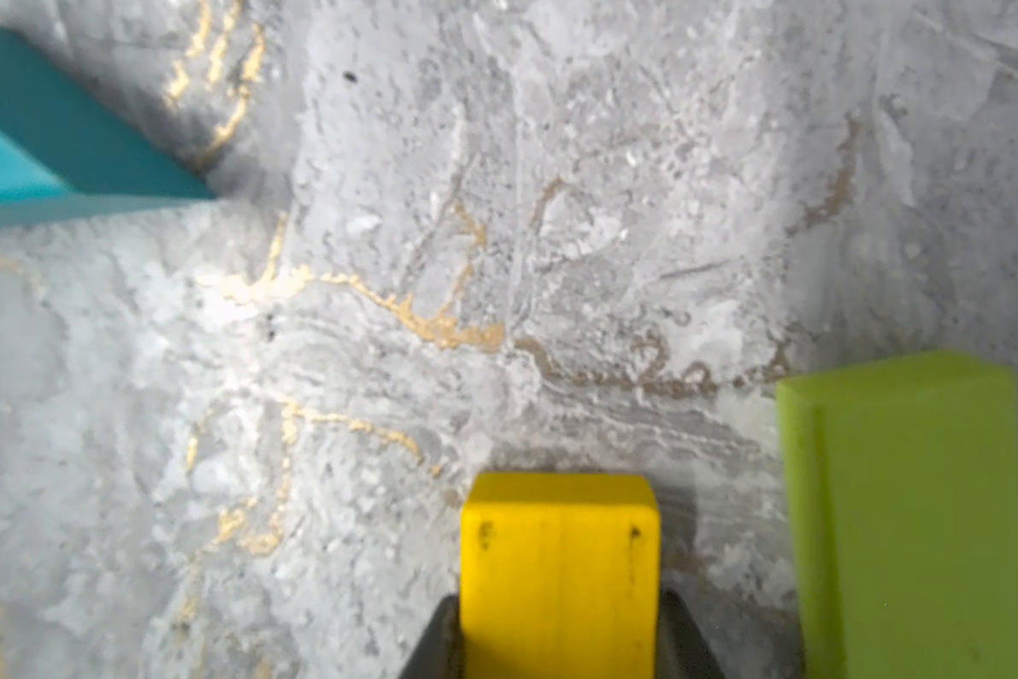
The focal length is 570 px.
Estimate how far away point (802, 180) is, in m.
0.092
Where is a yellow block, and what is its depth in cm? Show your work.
Location: (562, 541)
Edges: (466, 649), (653, 649)
Apparent span = 653 - 466 = 187 px
Physical span ~ 2.6 cm
Depth = focal length * physical span / apparent span = 570 * 2.6 / 187 = 7.9 cm
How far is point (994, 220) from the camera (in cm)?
9.4
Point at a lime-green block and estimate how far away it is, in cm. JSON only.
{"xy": [904, 431], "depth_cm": 8.2}
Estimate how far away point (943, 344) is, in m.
0.096
